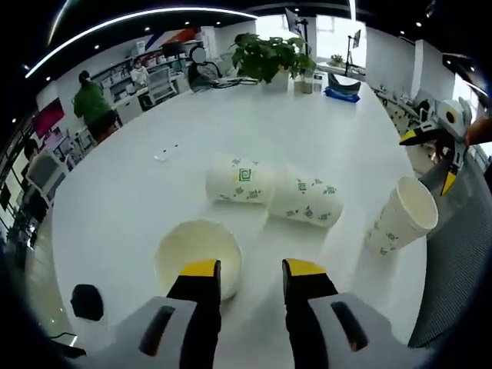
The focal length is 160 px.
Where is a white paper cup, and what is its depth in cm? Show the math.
Location: (303, 197)
Edge pixels: (301, 221), (313, 178)
Span in the image = √((313 - 301)² + (221 - 178)²) = 45 px
True span ≈ 5.2 cm
Distance = focal length · true span / span in the image = 160 · 5.2 / 45 = 18.5 cm
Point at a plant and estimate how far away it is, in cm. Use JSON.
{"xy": [260, 58], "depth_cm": 52.2}
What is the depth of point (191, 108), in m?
0.608
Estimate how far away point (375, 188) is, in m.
0.238
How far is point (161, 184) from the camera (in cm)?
28.9
